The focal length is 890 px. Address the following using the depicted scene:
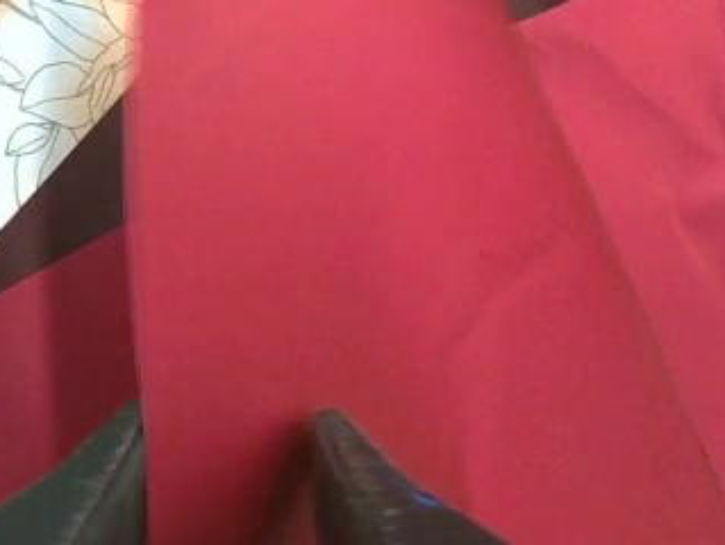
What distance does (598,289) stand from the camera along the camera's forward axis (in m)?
0.221

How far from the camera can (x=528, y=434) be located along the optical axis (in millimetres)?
200

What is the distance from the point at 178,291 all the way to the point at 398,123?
5.6 cm

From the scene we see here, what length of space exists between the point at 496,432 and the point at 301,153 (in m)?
0.080

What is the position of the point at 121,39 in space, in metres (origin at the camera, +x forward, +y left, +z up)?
(0.207, 0.057, 0.055)

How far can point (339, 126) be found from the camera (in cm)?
15.5

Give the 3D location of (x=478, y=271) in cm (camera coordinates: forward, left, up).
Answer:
(18.8, -2.3, 0.0)

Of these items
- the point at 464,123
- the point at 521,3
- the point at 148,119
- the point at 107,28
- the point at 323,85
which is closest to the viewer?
the point at 148,119

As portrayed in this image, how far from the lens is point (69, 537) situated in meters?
0.085

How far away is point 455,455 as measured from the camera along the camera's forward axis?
18.4cm

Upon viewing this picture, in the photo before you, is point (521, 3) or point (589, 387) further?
point (521, 3)

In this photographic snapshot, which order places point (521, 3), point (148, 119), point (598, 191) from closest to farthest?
point (148, 119) → point (598, 191) → point (521, 3)

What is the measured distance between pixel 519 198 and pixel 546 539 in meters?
0.076

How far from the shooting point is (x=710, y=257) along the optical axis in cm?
28.7

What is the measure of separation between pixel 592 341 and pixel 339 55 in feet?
0.326

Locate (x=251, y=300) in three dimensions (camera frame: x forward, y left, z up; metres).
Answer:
(0.141, 0.018, -0.005)

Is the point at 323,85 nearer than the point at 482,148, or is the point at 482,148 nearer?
the point at 323,85

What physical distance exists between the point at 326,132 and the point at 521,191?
2.36 inches

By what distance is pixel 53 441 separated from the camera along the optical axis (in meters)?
0.180

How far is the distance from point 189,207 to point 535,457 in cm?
10.5

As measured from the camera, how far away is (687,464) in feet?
0.791

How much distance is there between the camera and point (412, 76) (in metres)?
0.167
